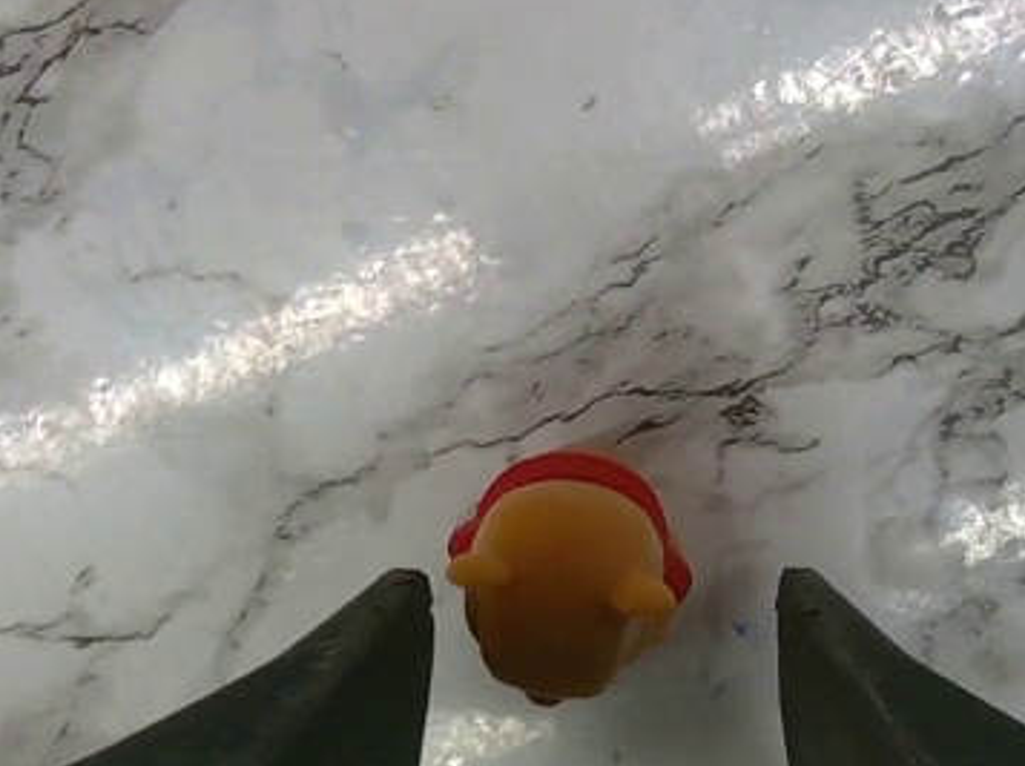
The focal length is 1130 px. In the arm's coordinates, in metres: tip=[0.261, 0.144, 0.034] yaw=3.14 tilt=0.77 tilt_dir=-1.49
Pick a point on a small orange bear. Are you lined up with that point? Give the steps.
Small orange bear: pixel (567, 560)
Where the gripper would land if lowered straight down: (602, 602)
Error right in the image ≈ -0.002 m
Error up in the image ≈ 0.010 m
Image right, in the arm's axes = (cos(yaw), sin(yaw)) = (cos(3.14), sin(3.14)) = (-1.000, 0.002)
Image up, in the arm's axes = (-sin(yaw), cos(yaw)) = (-0.002, -1.000)
Move = error right * image right + error up * image up = -0.002 * (-1.000, 0.002) + 0.010 * (-0.002, -1.000) = (0.002, -0.010) m
New position = tip + move = (0.261, 0.144) + (0.002, -0.010) = (0.263, 0.134) m
Length of the move = sqrt(0.002^2 + (-0.010)^2) = 0.010 m
Lined up (within 0.02 m)? 0.010 < 0.02, so yes
